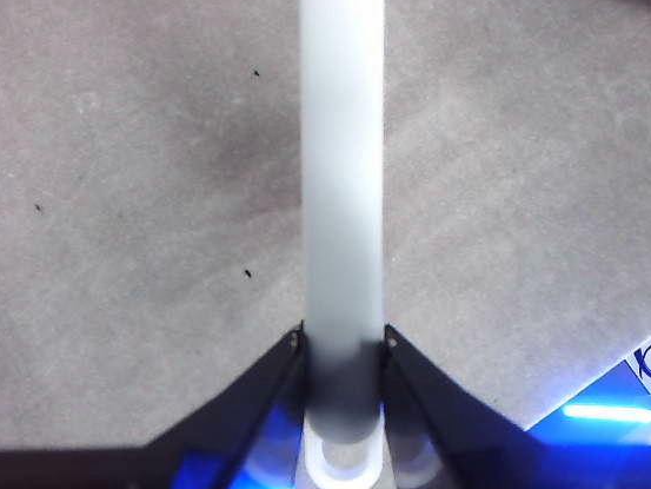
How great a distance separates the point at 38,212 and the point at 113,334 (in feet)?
0.269

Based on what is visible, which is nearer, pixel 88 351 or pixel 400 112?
pixel 88 351

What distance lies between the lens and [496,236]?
0.986ft

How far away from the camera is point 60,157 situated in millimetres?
312

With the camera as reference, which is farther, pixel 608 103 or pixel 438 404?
pixel 608 103

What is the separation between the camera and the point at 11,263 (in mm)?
300

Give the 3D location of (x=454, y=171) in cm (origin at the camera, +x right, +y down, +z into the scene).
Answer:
(7.5, -4.2, 30.7)

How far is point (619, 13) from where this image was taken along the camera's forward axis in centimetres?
32.5

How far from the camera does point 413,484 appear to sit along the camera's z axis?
0.318ft

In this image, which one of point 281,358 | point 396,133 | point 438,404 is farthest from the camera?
point 396,133

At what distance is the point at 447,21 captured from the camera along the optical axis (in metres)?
0.325

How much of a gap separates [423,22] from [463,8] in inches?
1.06

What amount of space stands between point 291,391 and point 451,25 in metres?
0.284

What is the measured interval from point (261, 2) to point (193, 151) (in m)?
0.103

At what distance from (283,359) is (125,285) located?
211 millimetres

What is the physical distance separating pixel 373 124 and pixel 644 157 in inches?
10.62

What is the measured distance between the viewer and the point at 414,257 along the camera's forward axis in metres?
0.298

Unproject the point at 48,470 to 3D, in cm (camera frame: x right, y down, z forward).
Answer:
(-2.8, 2.3, 5.6)

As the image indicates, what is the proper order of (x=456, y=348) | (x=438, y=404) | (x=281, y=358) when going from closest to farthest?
1. (x=438, y=404)
2. (x=281, y=358)
3. (x=456, y=348)

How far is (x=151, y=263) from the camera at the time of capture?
29.9 cm

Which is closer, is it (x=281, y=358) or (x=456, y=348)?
(x=281, y=358)

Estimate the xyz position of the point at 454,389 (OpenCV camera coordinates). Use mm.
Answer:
(23, 26, 97)

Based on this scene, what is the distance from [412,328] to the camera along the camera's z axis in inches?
11.47
